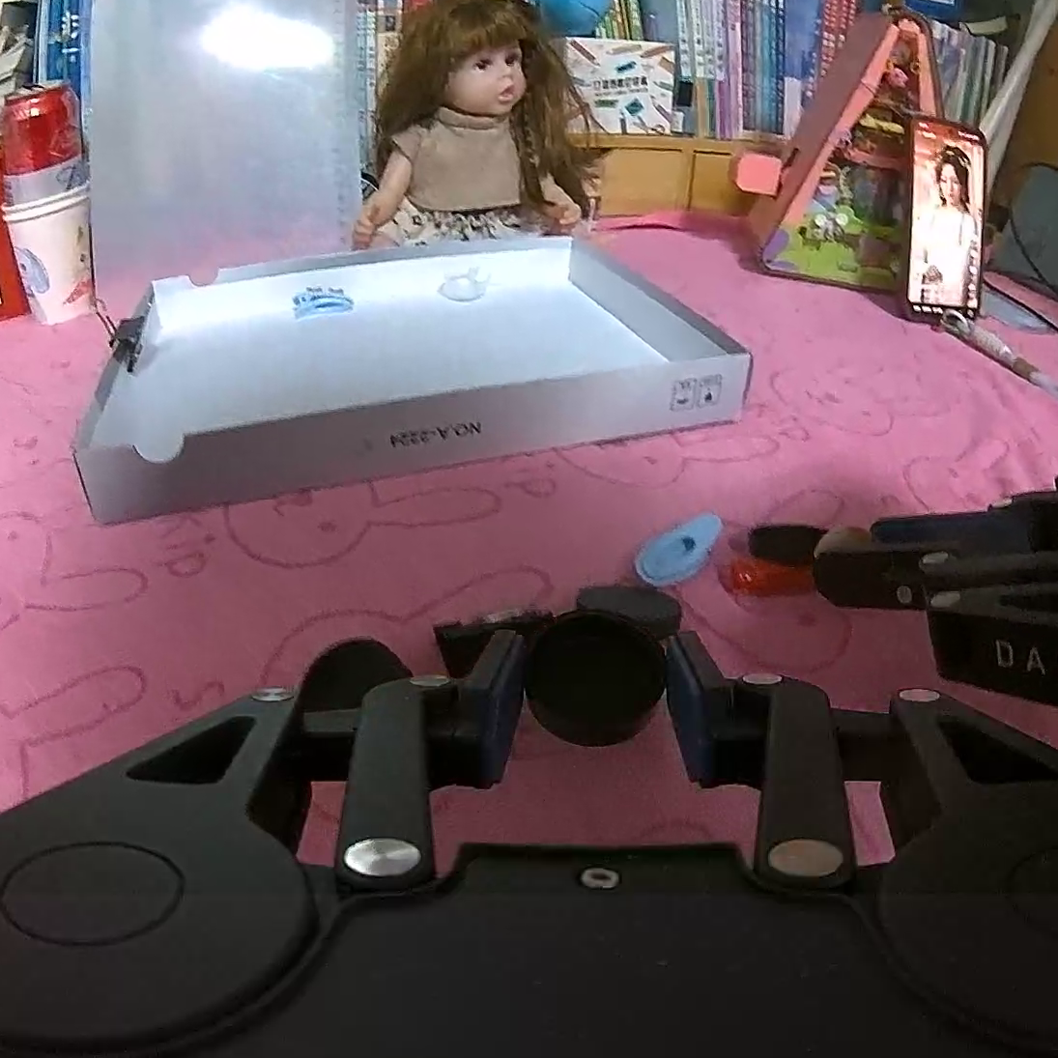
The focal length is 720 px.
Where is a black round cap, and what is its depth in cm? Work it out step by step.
Pixel: (594, 678)
Edges: (569, 741), (619, 616)
Size in the image = √((619 − 569)² + (741 − 616)²) = 135 px
Real size ≈ 3.1 cm
Distance = focal length × real size / size in the image = 720 × 3.1 / 135 = 16.5 cm
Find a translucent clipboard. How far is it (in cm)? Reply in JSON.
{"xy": [224, 151], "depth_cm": 46.8}
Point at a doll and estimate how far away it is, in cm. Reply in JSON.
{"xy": [476, 103], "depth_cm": 50.5}
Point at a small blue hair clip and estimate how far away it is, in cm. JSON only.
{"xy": [680, 552], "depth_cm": 25.4}
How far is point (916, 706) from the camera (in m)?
0.088
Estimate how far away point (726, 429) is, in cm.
34.8
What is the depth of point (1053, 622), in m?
0.118
